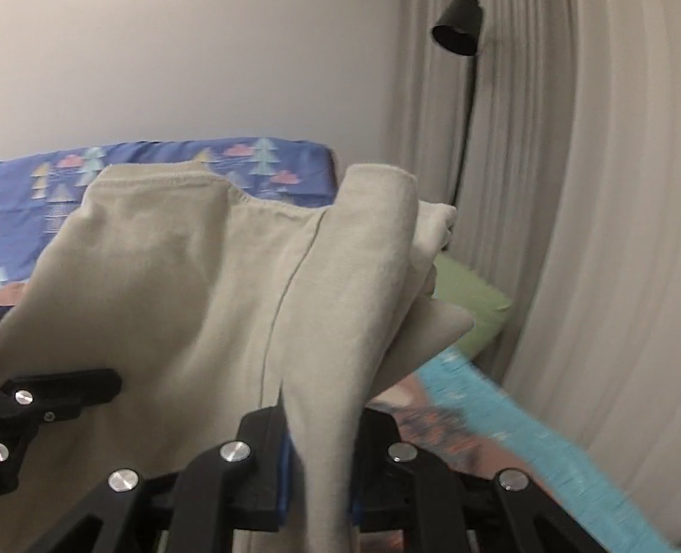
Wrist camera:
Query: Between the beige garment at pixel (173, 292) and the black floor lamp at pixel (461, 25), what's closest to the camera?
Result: the beige garment
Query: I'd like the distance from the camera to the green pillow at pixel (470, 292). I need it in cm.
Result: approx. 81.5 centimeters
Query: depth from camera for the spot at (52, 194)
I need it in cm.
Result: approx. 90.3 centimeters
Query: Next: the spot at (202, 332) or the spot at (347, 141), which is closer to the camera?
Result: the spot at (202, 332)
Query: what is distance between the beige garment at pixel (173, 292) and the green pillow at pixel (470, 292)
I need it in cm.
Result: approx. 76.0 centimeters
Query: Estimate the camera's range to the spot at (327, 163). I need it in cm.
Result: approx. 124.8 centimeters
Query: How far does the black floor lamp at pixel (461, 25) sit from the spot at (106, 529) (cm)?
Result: approx. 99.4 centimeters
